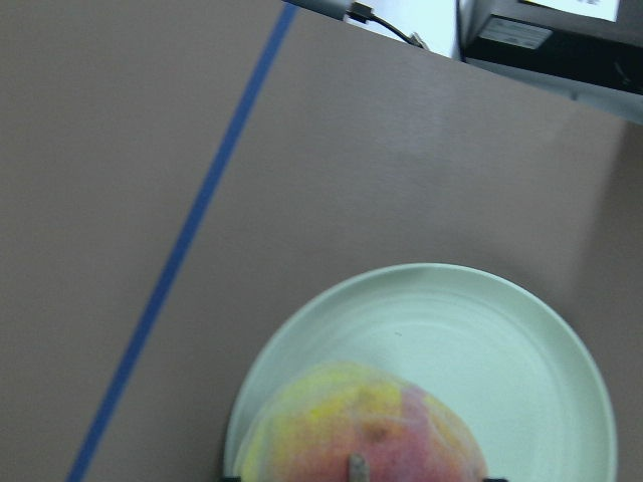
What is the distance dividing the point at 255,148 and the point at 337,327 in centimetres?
13.6

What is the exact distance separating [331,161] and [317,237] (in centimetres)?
5.5

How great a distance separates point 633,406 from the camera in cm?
30.9

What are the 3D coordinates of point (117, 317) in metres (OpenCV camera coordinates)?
(-0.134, 0.051, 0.307)

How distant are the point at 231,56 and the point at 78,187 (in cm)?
14.0

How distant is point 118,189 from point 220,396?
0.156 m

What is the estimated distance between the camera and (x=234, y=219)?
0.318m

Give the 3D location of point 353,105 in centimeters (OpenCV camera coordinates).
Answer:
(2.4, -9.6, 33.2)

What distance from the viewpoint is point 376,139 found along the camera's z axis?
12.94 inches

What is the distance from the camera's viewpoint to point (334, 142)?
1.075 ft

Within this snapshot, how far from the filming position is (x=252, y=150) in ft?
1.065

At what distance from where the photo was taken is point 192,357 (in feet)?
1.000

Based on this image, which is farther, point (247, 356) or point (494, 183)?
point (494, 183)

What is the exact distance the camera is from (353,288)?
0.304m

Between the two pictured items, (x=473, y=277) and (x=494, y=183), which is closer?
(x=473, y=277)

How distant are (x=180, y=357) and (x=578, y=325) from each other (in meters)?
0.268

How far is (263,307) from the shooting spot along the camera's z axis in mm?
310

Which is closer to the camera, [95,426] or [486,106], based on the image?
[95,426]

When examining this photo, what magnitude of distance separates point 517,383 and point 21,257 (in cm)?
33.8

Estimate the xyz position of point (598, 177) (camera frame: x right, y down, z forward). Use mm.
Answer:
(198, -45, 331)

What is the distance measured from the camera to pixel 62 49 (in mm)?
330
